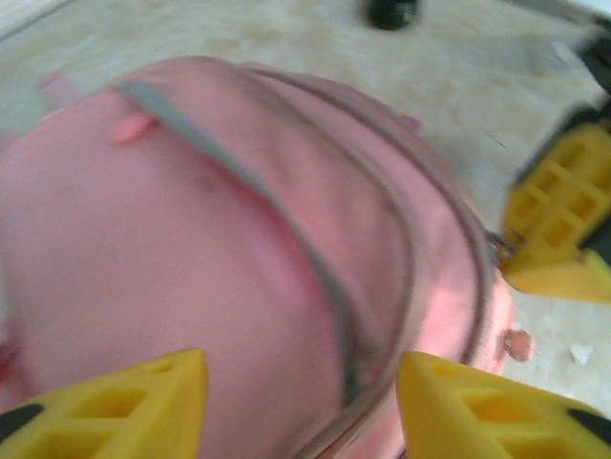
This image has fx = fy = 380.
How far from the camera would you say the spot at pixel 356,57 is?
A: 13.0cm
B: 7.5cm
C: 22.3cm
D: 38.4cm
D
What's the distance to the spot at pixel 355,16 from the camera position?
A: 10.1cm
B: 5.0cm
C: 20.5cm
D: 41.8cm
D
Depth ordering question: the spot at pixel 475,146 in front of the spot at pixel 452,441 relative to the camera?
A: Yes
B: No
B
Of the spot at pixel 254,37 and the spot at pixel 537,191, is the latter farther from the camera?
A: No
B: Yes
A
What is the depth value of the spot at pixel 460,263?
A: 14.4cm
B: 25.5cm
A
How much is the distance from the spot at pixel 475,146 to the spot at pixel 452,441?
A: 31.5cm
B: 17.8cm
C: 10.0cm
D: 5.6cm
A
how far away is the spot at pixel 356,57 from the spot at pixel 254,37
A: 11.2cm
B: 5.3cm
A
